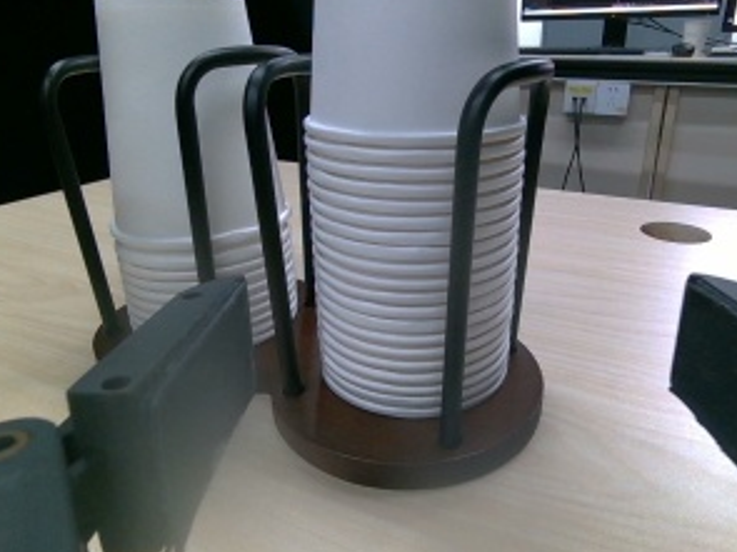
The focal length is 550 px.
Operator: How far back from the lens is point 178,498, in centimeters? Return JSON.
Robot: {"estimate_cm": 7.5}
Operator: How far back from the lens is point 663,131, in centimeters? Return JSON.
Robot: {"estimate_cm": 137.5}
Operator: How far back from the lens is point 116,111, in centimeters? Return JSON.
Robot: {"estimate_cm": 20.8}
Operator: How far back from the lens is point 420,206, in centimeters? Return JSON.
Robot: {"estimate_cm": 15.9}
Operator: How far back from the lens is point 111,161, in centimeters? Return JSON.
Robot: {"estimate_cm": 22.1}
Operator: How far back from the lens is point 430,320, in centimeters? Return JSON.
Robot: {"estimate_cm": 17.5}
